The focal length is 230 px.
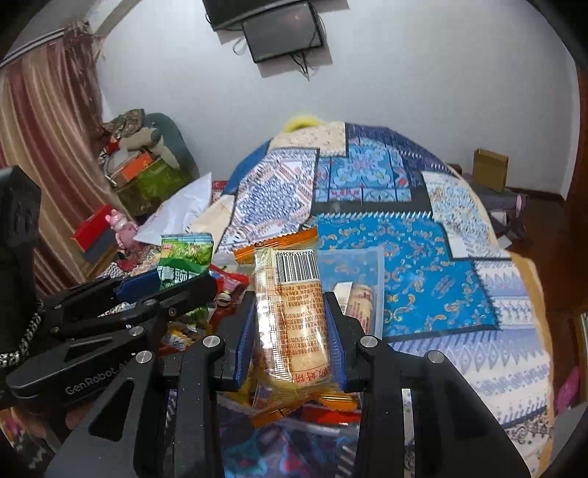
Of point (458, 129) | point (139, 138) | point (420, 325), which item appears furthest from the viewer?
point (139, 138)

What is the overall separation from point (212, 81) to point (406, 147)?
4.174 ft

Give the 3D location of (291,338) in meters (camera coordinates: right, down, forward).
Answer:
(0.002, 0.044, 0.101)

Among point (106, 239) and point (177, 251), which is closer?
point (177, 251)

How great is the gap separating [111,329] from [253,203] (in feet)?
1.374

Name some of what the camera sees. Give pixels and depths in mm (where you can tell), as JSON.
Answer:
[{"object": "similar pack", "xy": [362, 301], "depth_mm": 168}, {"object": "cardboard box", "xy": [491, 174]}, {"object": "green bag", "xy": [183, 257], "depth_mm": 139}, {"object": "screen", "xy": [283, 33]}, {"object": "clear orange-edged cracker pack", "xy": [290, 313]}]

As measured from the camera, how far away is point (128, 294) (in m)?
0.132

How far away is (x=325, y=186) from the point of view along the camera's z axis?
0.445 metres

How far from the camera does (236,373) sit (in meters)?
0.066

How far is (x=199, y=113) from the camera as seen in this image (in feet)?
4.245

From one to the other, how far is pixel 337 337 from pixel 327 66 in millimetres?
1307

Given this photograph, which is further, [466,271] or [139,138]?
[139,138]

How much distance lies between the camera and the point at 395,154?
441mm

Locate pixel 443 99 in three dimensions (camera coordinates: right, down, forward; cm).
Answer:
(84.8, -78.6, 83.0)

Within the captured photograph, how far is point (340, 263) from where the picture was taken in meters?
0.208

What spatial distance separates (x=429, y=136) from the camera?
3.344ft

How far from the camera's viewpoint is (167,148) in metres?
1.357

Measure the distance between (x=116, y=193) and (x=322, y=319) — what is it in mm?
1890
